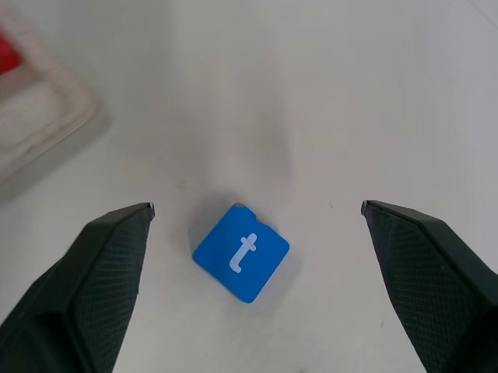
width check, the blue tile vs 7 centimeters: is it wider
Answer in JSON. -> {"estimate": false}
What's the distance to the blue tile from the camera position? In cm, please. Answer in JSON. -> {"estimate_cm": 13.2}
